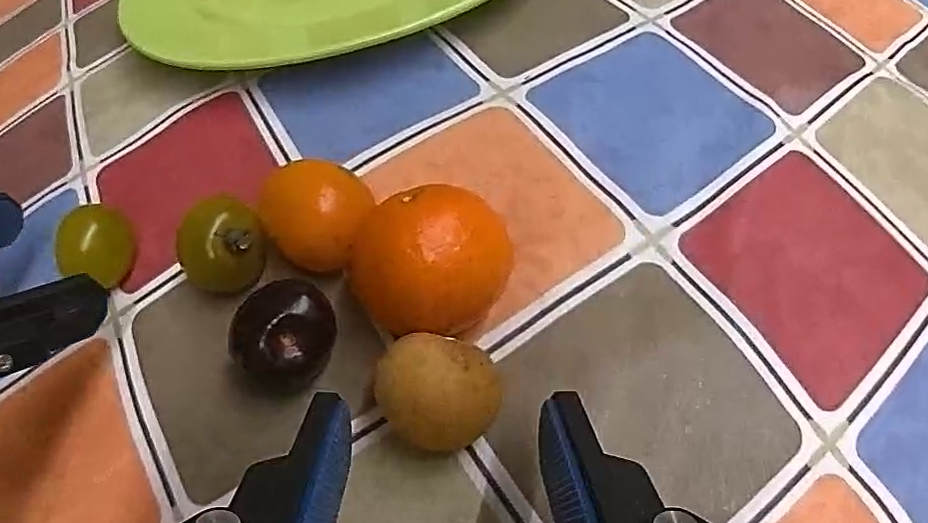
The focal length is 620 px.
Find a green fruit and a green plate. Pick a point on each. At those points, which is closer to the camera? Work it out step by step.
Green fruit: pixel (222, 251), depth ≈ 16.1 cm
Green plate: pixel (272, 16), depth ≈ 25.2 cm
Compare the depths: 16.1 < 25.2
Answer: green fruit
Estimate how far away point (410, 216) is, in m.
0.142
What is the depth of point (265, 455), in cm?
14.7
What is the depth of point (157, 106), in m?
0.234
